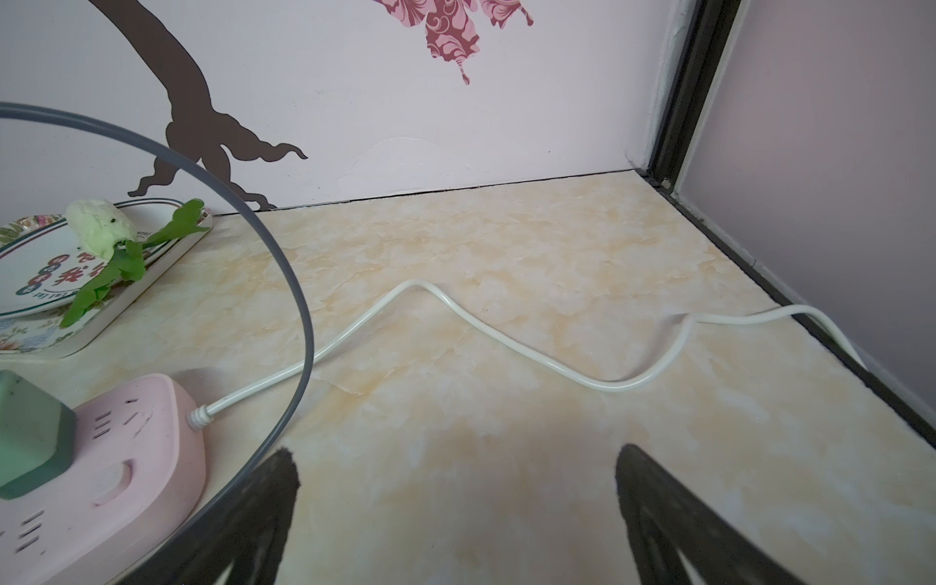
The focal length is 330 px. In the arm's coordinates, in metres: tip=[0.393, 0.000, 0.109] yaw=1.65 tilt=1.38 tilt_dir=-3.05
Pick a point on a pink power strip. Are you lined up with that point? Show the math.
Pink power strip: pixel (86, 525)
Going straight down, the gripper lands at: (476, 569)
Gap right in the image ≈ -0.180 m
Gap up in the image ≈ 0.010 m
Image right, in the arm's axes = (cos(yaw), sin(yaw)) = (cos(1.65), sin(1.65)) = (-0.079, 0.997)
Image up, in the arm's axes = (-sin(yaw), cos(yaw)) = (-0.997, -0.079)
Move = gap right × image right + gap up × image up = -0.180 × (-0.079, 0.997) + 0.010 × (-0.997, -0.079) = (0.004, -0.180) m
Target = tip + move = (0.393, 0.000) + (0.004, -0.180) = (0.397, -0.180) m
Distance to move = √(0.004² + (-0.180)²) = 0.180 m
Lined up (within 0.02 m)? 0.180 ≥ 0.02, so no
